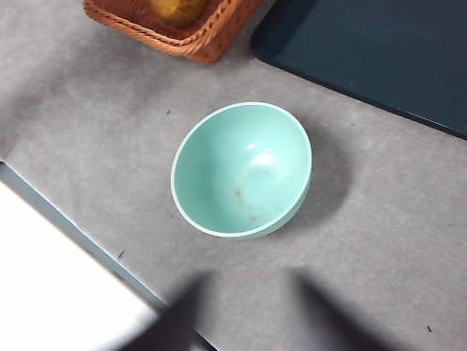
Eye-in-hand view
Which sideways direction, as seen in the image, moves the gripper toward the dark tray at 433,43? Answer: right
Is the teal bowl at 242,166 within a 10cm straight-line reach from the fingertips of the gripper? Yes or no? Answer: no
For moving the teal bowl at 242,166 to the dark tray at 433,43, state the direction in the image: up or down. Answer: up
